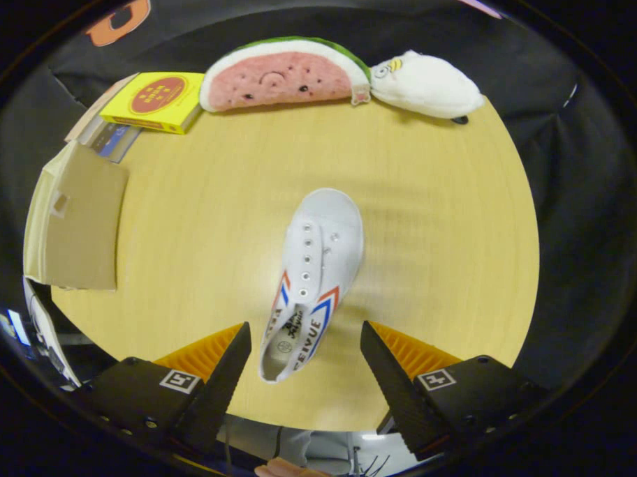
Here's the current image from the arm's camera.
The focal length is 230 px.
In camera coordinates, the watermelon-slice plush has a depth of 9.8 inches.
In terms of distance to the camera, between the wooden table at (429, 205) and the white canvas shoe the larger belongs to the wooden table.
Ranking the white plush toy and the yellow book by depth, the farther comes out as the yellow book.
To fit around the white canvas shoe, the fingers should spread 2.5 inches.
